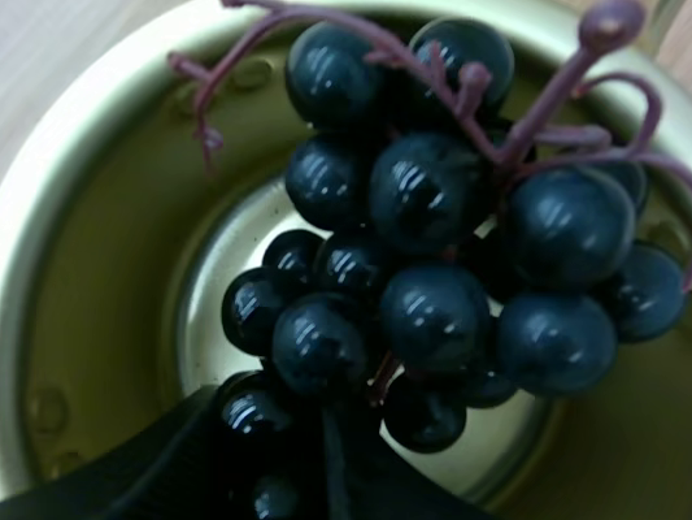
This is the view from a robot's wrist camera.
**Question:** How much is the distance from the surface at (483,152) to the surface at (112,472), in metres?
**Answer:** 0.077

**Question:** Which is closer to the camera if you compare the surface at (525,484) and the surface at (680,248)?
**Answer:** surface at (680,248)

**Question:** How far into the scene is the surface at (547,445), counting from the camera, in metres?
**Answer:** 0.151

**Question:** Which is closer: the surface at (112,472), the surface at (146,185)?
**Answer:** surface at (112,472)

